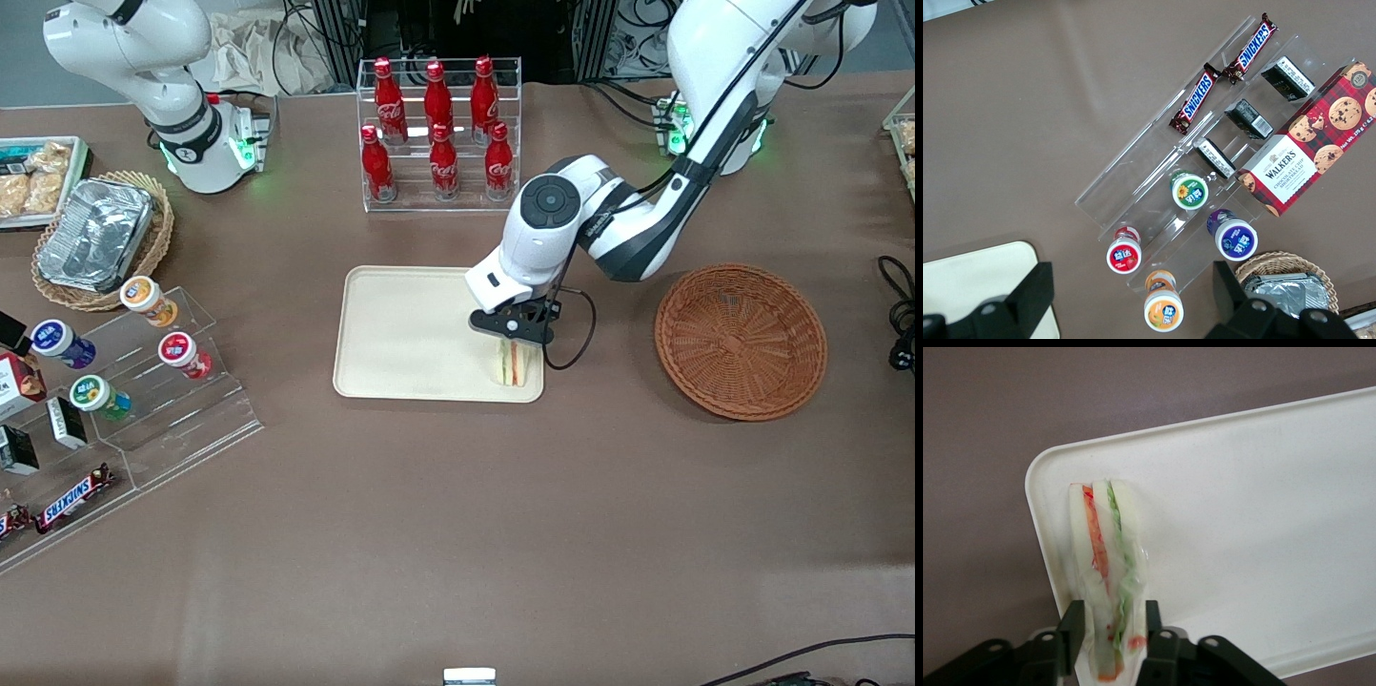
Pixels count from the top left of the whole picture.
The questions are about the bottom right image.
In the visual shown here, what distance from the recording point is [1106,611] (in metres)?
0.179

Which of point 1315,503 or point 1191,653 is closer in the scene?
point 1191,653

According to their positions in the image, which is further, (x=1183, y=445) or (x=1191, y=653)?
(x=1183, y=445)

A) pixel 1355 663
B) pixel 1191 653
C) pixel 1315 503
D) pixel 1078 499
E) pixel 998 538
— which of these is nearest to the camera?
pixel 1191 653

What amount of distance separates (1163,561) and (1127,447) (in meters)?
0.109

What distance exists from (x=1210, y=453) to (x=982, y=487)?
7.92 inches

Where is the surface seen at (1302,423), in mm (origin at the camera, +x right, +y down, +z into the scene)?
(140, -90, 253)

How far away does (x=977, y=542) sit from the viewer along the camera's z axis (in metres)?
0.239

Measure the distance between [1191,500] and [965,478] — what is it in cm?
19.6

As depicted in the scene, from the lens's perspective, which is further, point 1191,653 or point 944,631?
point 944,631

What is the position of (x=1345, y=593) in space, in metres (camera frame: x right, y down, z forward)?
(0.202, 0.077, 0.284)

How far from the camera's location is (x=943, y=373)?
0.718 feet

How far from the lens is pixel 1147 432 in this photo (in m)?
0.237

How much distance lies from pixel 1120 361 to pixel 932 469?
18.1 centimetres

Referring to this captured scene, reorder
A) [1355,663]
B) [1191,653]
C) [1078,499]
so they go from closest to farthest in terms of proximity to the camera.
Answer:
[1191,653] → [1078,499] → [1355,663]

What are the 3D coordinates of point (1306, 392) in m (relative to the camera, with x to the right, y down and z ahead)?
(0.142, -0.117, 0.250)

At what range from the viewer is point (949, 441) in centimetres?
22.6

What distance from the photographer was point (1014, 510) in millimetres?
239

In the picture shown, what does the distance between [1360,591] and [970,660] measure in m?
0.341

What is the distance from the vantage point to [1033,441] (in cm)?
23.3

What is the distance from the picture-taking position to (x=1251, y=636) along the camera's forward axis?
279mm

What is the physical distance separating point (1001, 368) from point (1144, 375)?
0.117 metres

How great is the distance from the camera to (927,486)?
22.9 cm
